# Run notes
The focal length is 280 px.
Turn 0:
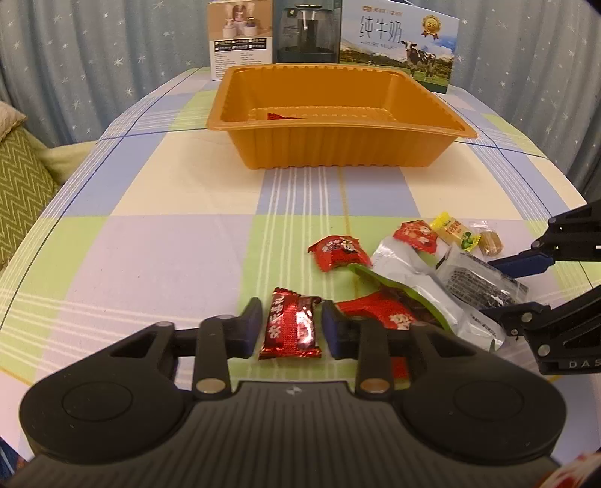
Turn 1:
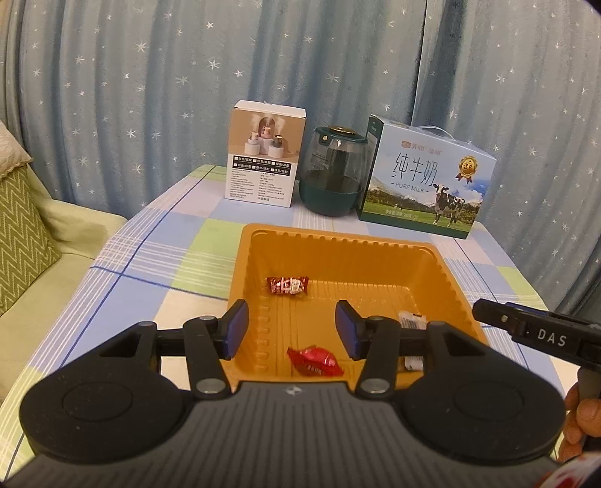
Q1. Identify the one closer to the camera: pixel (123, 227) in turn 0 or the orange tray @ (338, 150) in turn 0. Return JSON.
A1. {"result": "pixel (123, 227) in turn 0"}

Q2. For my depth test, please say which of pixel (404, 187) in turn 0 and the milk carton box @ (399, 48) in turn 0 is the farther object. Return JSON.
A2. {"result": "milk carton box @ (399, 48) in turn 0"}

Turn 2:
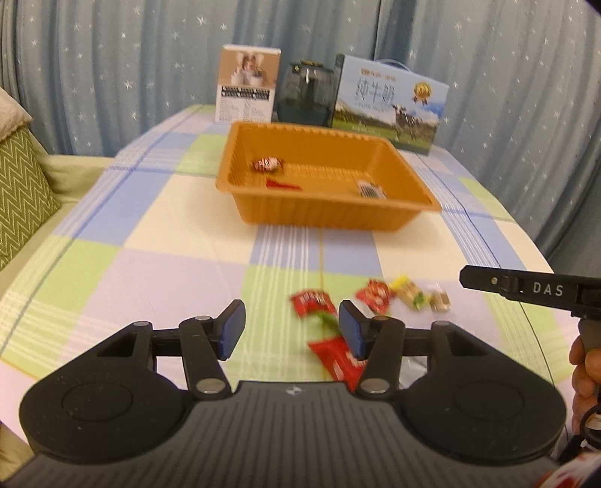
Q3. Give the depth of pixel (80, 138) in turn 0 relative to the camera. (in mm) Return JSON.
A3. {"result_mm": 825}

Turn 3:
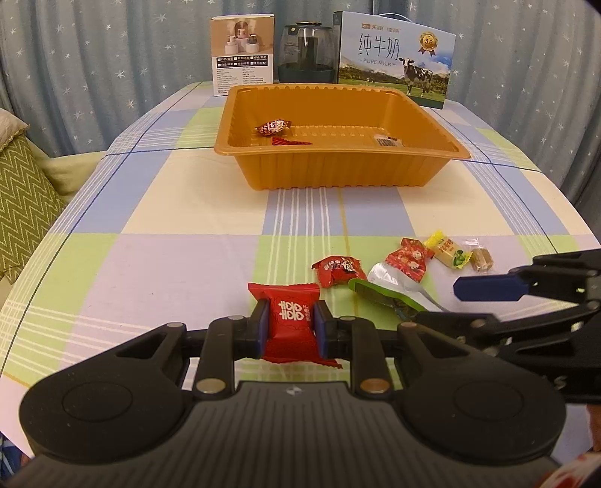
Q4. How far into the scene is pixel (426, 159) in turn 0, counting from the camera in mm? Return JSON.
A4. {"result_mm": 284}

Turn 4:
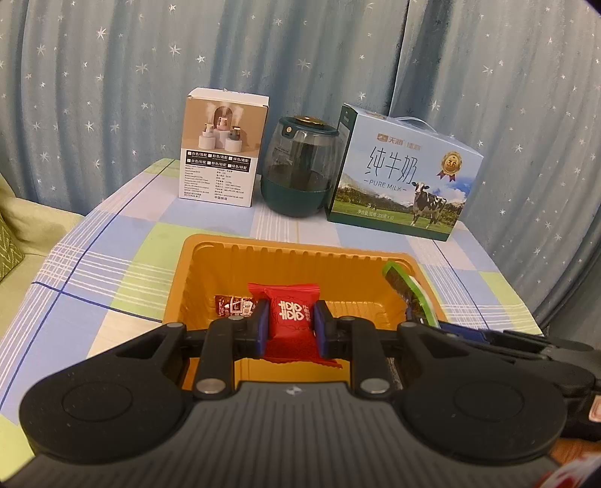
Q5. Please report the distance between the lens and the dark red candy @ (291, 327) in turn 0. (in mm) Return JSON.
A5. {"result_mm": 150}

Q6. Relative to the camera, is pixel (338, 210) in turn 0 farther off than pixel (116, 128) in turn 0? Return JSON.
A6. {"result": false}

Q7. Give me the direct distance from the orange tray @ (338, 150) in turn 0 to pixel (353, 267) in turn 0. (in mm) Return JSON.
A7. {"result_mm": 132}

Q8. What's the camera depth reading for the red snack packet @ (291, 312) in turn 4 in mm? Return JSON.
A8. {"result_mm": 146}

